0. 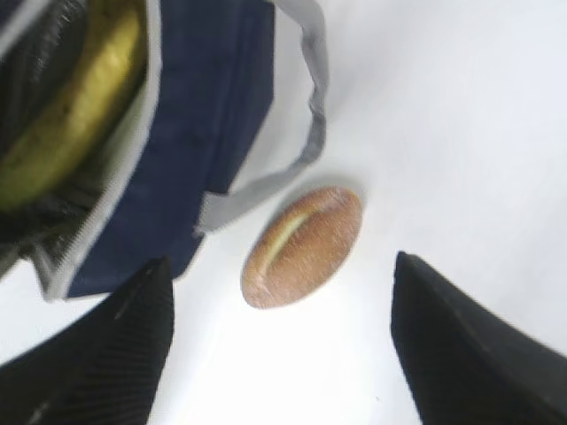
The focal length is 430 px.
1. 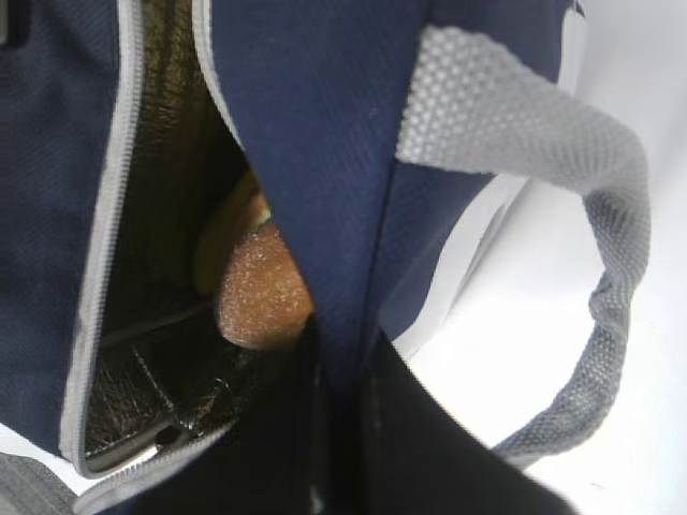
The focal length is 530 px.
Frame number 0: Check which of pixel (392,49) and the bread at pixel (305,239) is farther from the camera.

Pixel (392,49).

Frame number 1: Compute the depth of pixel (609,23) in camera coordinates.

30.0 cm.

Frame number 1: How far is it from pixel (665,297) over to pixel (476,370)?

11.1 cm.

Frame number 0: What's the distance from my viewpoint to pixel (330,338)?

36.8 cm.

